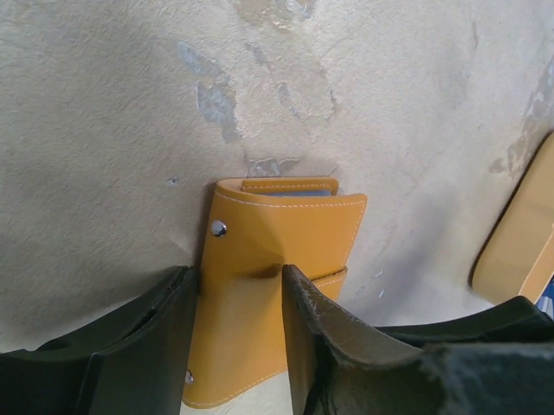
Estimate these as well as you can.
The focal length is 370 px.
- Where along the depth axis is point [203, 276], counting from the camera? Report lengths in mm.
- Approximately 146 mm
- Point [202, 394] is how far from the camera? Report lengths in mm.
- Approximately 159 mm
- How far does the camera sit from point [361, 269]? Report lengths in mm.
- Approximately 237 mm
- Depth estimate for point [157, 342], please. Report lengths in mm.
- Approximately 85 mm
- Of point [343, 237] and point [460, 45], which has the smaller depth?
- Point [343, 237]
